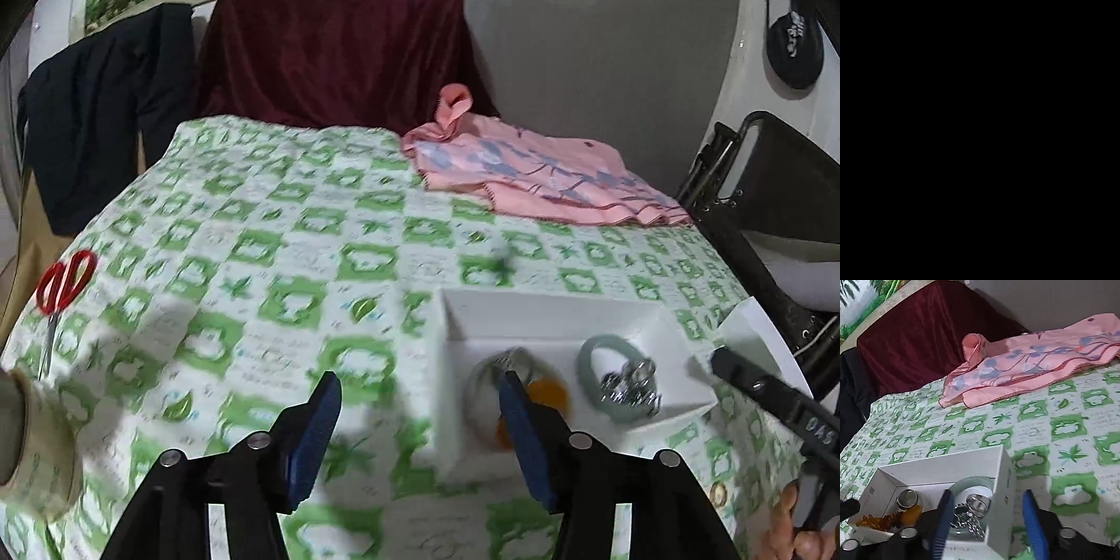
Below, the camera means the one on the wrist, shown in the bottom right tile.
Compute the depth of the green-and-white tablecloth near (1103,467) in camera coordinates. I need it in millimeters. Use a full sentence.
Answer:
The depth of the green-and-white tablecloth near (1103,467) is 159 millimeters.
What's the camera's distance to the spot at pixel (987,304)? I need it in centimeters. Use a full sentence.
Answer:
The depth of the spot at pixel (987,304) is 59.7 centimeters.
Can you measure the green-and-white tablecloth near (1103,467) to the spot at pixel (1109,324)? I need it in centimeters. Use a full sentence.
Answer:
The vector from the green-and-white tablecloth near (1103,467) to the spot at pixel (1109,324) has a length of 52.0 centimeters.
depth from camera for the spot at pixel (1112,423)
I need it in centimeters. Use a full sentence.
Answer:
The z-distance from the camera to the spot at pixel (1112,423) is 19.6 centimeters.
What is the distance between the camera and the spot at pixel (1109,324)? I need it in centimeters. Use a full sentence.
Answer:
The spot at pixel (1109,324) lies at roughly 45.2 centimeters from the camera.
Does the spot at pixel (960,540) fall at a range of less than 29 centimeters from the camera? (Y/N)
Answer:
Y.
